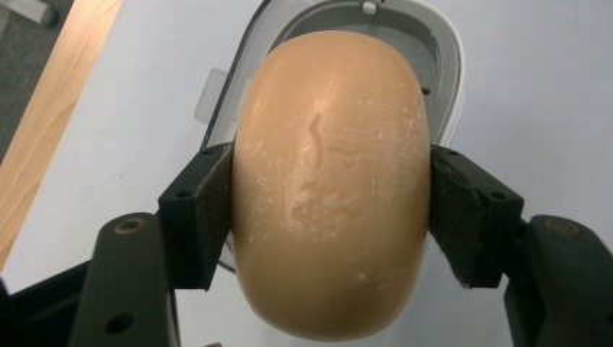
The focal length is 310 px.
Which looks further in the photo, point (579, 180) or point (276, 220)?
point (579, 180)

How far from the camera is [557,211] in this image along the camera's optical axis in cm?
14.9

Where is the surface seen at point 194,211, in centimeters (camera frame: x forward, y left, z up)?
(7.2, 2.6, -0.9)

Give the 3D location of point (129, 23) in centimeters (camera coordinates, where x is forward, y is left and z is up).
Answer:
(20.2, 11.5, 9.7)

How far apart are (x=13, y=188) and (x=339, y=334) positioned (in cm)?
27.1

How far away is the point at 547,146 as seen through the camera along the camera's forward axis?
0.496 ft

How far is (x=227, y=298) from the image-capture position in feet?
0.59

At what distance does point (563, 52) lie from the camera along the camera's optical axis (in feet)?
0.50

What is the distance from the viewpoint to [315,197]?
3.12 inches

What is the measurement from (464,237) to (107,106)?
0.709 feet

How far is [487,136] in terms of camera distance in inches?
6.16

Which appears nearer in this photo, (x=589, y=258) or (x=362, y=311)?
(x=589, y=258)

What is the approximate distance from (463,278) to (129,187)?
0.625 ft

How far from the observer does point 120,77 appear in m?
0.20

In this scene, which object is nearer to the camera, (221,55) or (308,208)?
(308,208)

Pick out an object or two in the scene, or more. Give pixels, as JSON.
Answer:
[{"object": "white soap dish", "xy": [447, 65]}]

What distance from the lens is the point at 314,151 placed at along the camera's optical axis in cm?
8.0

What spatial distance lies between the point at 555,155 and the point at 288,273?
14.7 centimetres
